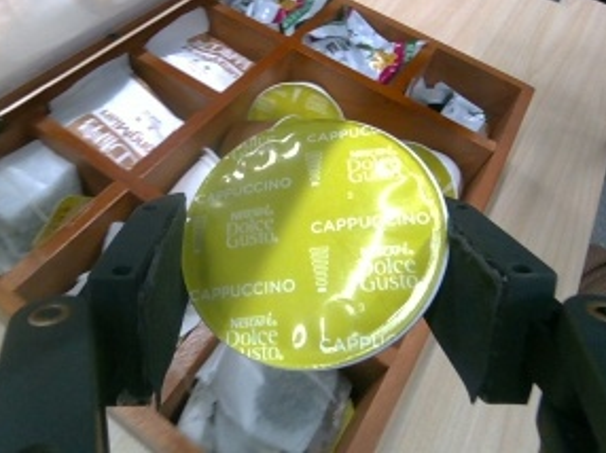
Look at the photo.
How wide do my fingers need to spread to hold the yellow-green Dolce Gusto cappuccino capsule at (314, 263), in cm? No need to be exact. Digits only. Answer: 5
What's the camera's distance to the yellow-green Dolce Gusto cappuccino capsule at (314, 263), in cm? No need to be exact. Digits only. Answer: 8
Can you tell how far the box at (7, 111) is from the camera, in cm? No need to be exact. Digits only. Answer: 20
